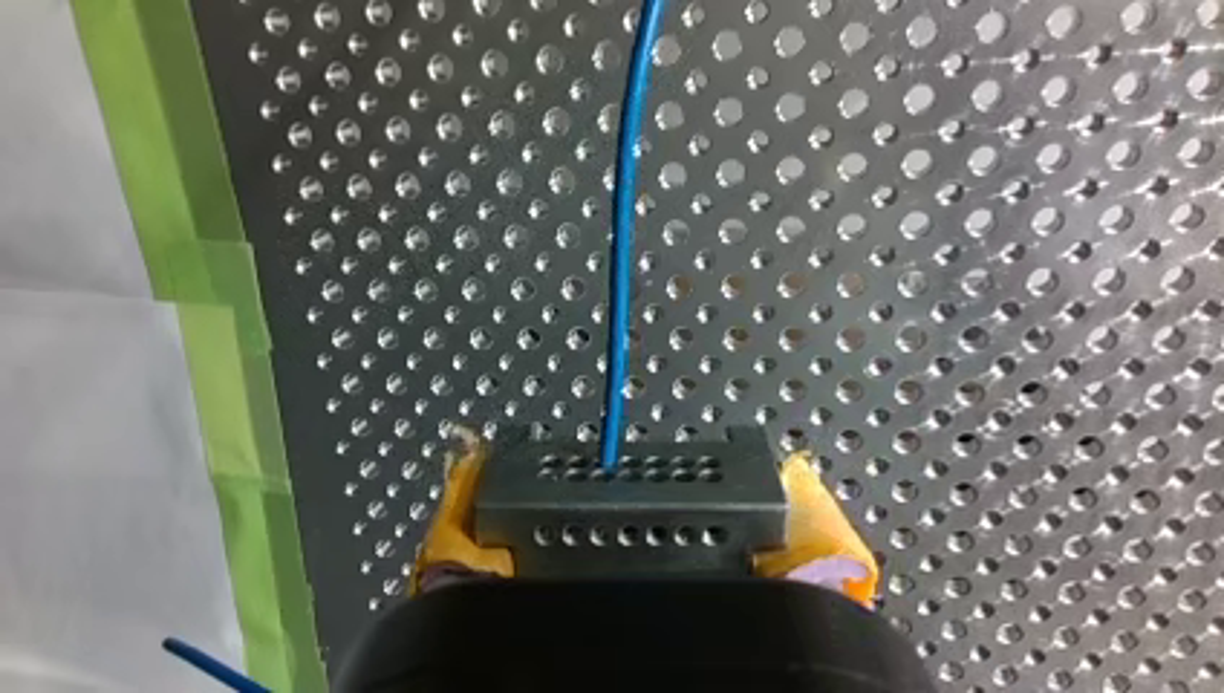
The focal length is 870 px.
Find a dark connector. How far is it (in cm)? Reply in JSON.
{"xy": [633, 483], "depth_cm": 12.8}
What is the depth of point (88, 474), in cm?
42.5
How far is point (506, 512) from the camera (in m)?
0.124
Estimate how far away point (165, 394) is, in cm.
38.8
